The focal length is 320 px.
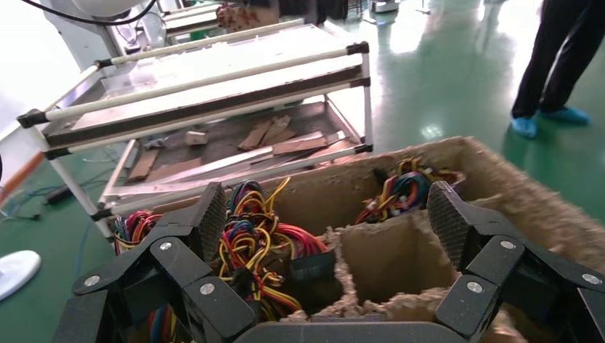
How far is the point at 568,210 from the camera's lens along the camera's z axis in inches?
10.55

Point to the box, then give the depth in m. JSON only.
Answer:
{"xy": [532, 206], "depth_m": 0.291}

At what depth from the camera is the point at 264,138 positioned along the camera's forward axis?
1.515 m

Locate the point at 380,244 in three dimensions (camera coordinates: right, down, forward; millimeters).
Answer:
(81, 76, 327)

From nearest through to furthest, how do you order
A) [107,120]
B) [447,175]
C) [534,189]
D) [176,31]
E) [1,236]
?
1. [534,189]
2. [447,175]
3. [107,120]
4. [1,236]
5. [176,31]

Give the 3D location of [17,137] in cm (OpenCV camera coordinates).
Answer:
(-248.8, -29.4, 275.3)

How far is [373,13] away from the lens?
533.2cm

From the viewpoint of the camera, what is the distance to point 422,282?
34.6cm

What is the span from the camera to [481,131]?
2053mm

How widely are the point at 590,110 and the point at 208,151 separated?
2.410 meters

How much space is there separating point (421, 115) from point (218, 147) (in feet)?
5.052

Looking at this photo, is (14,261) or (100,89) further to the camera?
(14,261)

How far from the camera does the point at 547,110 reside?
202.8 cm

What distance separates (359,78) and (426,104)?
1.618m

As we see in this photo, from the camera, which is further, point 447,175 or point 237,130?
point 237,130

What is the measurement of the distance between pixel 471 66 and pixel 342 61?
2.393m

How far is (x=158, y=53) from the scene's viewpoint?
1500 mm

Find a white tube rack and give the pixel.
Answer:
(211,76)

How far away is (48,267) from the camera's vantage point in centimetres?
180.0
